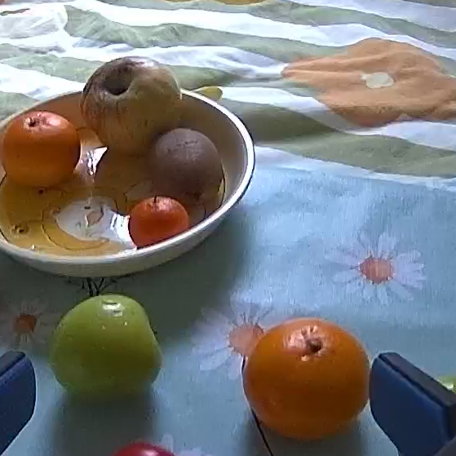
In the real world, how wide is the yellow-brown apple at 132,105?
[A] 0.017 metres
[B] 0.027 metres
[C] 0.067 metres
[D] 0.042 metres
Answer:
[C]
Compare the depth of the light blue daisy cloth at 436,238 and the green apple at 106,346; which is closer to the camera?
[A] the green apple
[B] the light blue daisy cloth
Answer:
[A]
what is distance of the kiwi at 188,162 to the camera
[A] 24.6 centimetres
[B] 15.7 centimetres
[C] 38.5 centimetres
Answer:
[C]
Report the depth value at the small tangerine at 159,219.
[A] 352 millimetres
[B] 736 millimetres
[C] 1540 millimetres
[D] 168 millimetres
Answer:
[A]
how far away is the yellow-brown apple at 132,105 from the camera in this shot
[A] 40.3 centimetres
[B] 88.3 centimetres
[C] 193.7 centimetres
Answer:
[A]
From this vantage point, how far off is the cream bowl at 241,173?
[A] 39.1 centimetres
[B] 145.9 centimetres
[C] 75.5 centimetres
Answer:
[A]
